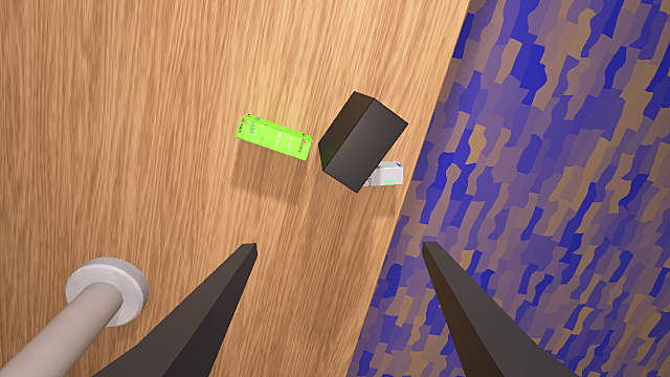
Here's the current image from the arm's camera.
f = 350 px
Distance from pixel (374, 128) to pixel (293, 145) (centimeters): 11.1
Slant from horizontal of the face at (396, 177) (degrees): 0
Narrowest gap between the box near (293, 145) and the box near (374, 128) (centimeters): 0.9
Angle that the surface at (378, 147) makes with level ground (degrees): 0
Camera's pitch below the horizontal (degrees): 71
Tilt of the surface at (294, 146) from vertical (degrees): 90
